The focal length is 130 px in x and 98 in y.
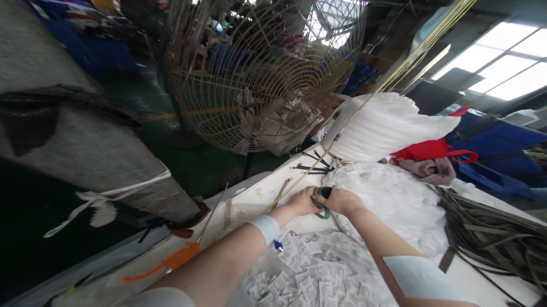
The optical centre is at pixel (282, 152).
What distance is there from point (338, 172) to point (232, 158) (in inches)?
41.10

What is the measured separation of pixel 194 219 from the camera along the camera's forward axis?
0.38m

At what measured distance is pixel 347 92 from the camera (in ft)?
10.32

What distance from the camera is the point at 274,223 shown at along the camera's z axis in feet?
1.05

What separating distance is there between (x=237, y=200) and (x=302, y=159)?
39.5 cm

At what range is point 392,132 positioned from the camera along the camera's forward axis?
1.634 feet

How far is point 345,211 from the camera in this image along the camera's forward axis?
0.32 m

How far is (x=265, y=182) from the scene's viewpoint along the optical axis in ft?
1.83

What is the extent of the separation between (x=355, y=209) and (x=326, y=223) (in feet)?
0.88

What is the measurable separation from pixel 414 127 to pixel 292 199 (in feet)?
1.73

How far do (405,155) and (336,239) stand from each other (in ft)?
2.29

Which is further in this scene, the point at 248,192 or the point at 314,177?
the point at 314,177

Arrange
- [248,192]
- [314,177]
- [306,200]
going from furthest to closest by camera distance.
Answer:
[314,177] > [248,192] > [306,200]

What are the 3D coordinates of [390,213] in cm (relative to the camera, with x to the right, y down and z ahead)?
(37.6, 28.0, 46.6)

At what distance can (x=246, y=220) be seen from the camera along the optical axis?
0.42 meters

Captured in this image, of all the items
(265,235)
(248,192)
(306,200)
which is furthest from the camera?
(248,192)

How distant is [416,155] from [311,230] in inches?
28.38

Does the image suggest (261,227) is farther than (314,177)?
No

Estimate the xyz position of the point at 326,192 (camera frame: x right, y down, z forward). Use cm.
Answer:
(13.7, 16.5, 42.4)

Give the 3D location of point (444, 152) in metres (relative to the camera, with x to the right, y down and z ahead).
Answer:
(0.754, -0.008, 0.626)

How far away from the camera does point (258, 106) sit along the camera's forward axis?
545 mm

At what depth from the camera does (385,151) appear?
59.9cm
